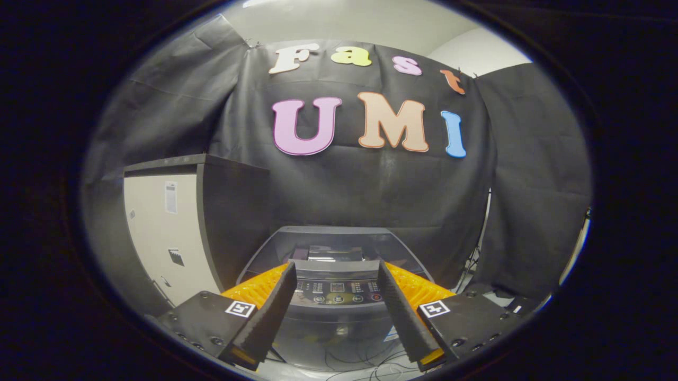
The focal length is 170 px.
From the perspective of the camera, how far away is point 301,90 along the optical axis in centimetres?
61.5

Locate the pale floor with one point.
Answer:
(345, 376)

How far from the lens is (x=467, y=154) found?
0.668m

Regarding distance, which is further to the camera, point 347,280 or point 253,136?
point 253,136

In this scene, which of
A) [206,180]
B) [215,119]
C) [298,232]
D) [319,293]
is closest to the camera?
[206,180]

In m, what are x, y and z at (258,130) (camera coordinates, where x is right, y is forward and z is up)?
(-0.367, 0.640, 0.332)

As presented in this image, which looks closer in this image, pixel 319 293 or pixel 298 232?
pixel 319 293

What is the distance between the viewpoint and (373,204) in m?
0.673

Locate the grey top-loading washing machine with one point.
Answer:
(336, 317)

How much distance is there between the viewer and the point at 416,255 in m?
0.704

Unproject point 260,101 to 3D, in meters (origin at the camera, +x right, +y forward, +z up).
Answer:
(-0.385, 0.622, 0.510)

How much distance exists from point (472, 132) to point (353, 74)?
2.237ft

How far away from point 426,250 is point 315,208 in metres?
0.543

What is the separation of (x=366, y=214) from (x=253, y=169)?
1.511 ft

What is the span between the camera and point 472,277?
0.784m

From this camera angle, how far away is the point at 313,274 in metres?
0.296

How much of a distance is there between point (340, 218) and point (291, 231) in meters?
0.229

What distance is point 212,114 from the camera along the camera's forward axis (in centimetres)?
55.7

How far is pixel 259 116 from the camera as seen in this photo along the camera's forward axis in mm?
632
